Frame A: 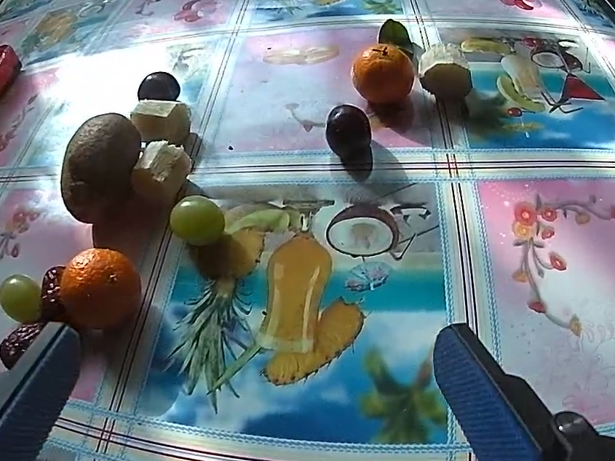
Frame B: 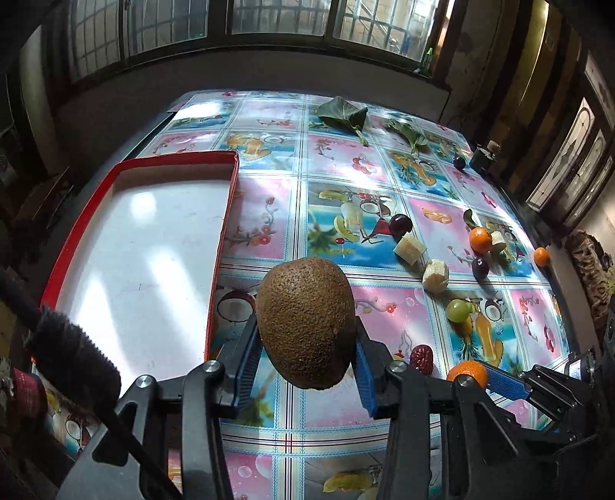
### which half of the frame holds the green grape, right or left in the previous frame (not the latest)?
Left.

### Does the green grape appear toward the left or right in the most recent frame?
Right.

